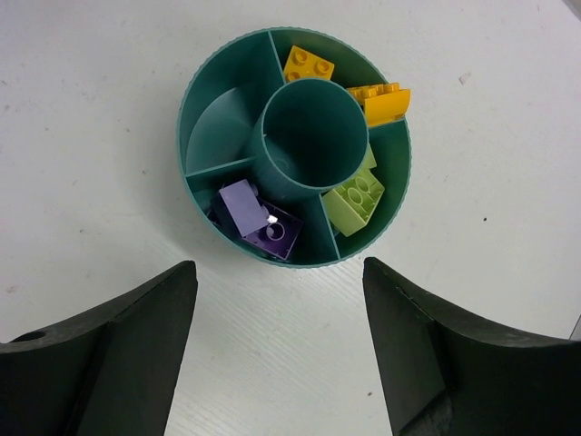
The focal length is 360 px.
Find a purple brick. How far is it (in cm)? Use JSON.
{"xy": [277, 238], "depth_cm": 25.6}
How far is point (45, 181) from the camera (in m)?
0.26
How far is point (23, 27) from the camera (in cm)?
26.6
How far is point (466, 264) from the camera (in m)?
0.35
